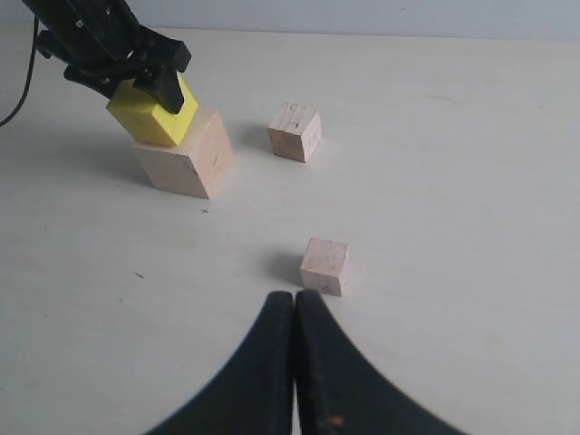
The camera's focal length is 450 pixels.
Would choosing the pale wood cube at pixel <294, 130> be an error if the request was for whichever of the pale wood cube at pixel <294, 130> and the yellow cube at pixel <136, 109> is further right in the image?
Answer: no
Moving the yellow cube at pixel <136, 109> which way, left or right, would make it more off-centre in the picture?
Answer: left
